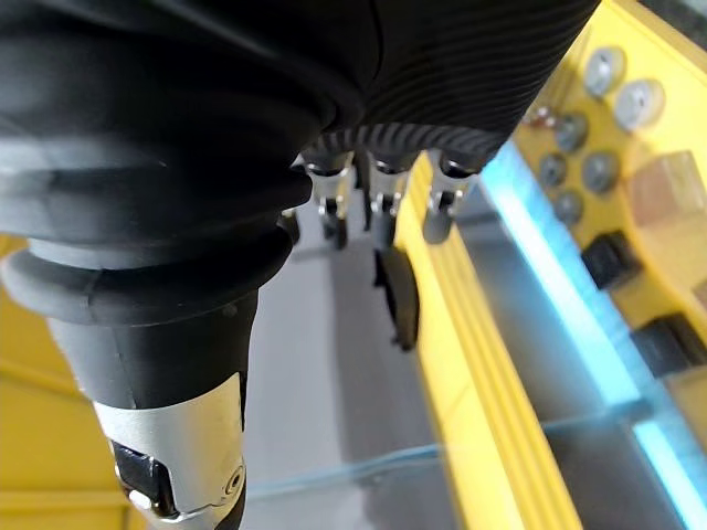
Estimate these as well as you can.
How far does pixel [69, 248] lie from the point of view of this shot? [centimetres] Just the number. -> 5.3
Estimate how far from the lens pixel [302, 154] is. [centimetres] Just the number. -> 10.6
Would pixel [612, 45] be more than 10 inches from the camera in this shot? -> yes
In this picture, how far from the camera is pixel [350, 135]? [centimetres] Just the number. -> 8.7
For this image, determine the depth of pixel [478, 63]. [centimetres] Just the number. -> 6.7
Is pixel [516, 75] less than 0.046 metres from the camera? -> no
